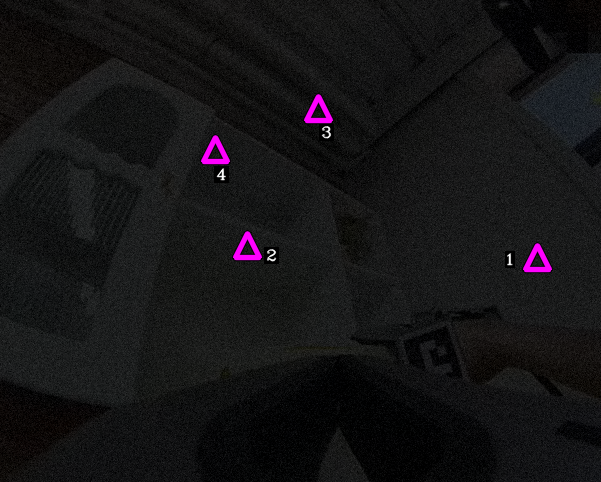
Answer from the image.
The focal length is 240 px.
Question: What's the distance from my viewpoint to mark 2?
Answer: 0.550 meters.

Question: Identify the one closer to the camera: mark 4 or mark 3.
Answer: Mark 4.

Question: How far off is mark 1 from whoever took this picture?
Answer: 0.687 meters.

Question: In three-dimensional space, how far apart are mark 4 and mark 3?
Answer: 0.980 meters.

